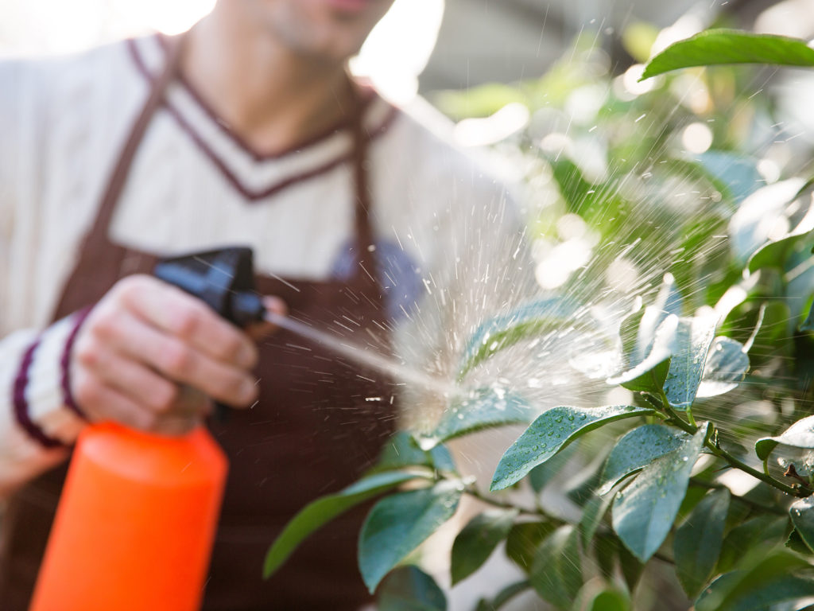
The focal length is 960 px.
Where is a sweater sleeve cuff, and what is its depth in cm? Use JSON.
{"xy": [49, 385], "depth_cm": 67.9}
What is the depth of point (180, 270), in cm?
63.3
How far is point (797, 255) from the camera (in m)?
0.444
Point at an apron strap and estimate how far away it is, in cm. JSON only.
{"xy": [133, 145], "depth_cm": 82.0}
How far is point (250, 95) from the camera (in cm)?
85.7
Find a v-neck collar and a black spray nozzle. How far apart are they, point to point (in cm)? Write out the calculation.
V-neck collar: pixel (239, 153), depth ≈ 84.5 cm
Black spray nozzle: pixel (218, 285), depth ≈ 61.0 cm
Offset across the image ≈ 12.5 cm
Depth offset = 84.5 - 61.0 = 23.5 cm
Total distance = √(offset across the image² + depth offset²) = √(12.5² + 23.5²) = 26.6 cm
